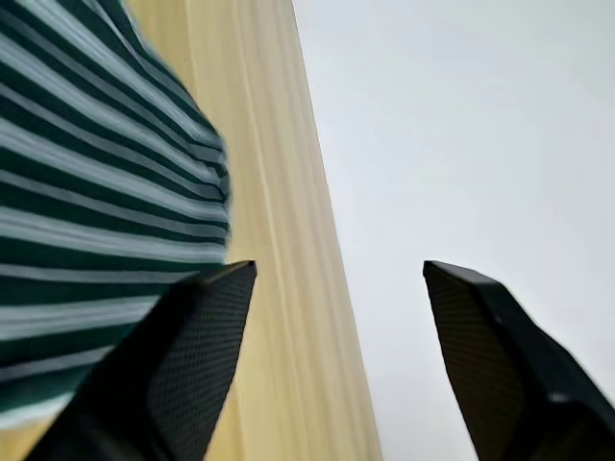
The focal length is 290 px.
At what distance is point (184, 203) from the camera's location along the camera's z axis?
0.700ft

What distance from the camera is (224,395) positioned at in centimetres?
7.7

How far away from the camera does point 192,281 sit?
6.9 centimetres

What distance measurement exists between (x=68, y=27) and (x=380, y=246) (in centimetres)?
55.3

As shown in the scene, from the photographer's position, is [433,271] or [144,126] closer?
[433,271]

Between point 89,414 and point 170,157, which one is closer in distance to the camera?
point 89,414

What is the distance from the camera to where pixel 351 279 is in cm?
62.8

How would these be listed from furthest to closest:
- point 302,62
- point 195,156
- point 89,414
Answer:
point 302,62, point 195,156, point 89,414

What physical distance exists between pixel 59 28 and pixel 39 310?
14.6 cm

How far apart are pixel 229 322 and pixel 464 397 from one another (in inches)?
2.46

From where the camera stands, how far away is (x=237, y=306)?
0.285 ft

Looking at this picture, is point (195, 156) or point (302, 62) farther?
point (302, 62)

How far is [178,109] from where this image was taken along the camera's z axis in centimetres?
22.3

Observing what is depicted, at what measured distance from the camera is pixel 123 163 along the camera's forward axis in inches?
6.77

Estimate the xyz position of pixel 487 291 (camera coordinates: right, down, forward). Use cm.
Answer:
(3.9, 1.0, 6.6)

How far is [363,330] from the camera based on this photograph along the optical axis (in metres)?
0.621

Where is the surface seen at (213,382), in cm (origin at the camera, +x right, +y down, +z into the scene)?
(-2.4, 3.3, 7.1)

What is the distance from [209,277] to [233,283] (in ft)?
0.033

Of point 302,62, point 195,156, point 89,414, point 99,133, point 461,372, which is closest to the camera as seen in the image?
point 89,414

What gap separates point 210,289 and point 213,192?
19.7 centimetres

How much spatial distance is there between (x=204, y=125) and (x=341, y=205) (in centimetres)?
41.6

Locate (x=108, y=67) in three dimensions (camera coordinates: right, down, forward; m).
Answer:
(-0.121, -0.106, 0.171)

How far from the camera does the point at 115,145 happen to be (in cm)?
17.0
